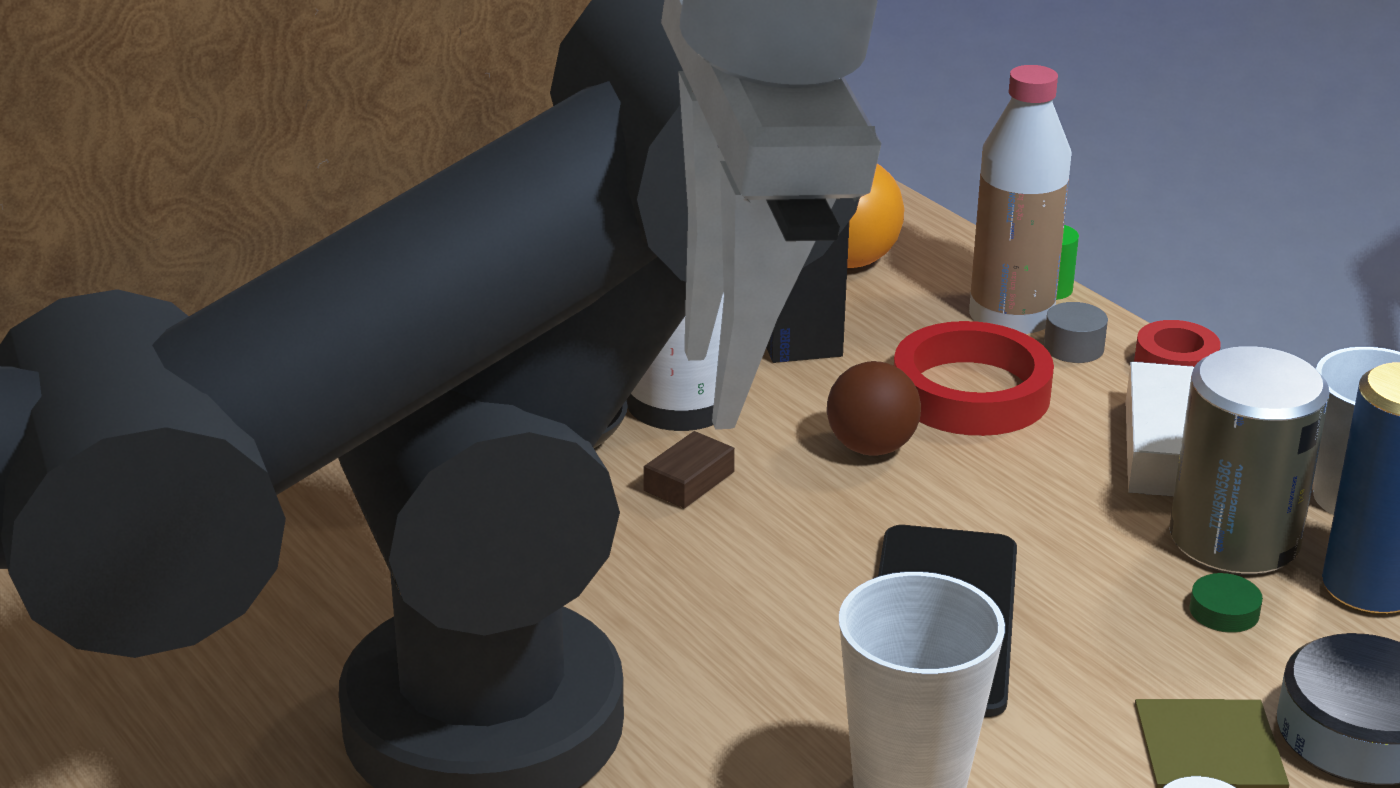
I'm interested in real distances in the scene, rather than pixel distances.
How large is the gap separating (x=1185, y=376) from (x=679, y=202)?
20.75 inches

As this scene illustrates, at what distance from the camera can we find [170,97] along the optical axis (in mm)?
1460

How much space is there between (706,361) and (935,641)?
1.050ft

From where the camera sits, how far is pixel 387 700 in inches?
42.78

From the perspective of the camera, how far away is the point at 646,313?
0.985 meters

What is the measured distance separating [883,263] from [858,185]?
870mm

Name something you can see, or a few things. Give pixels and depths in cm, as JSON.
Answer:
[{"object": "cap", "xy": [1226, 602], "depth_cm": 119.7}, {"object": "ball", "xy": [873, 408], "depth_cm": 130.4}]

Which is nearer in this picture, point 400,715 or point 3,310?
point 400,715

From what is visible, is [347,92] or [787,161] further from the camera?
[347,92]

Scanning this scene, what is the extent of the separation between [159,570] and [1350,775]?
0.585 m

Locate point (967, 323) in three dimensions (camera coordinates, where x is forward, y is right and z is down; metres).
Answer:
(1.429, 0.173, -0.046)

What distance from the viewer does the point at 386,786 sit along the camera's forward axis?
1.070 meters

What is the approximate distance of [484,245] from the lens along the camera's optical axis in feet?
3.036

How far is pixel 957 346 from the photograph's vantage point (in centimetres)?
142.7

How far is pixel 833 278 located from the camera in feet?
4.613

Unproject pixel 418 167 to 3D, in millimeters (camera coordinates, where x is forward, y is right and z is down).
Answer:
(1604, -204, -164)

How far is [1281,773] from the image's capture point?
1.094 meters

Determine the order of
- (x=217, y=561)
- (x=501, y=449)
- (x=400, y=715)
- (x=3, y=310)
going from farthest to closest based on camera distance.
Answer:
(x=3, y=310) → (x=400, y=715) → (x=501, y=449) → (x=217, y=561)
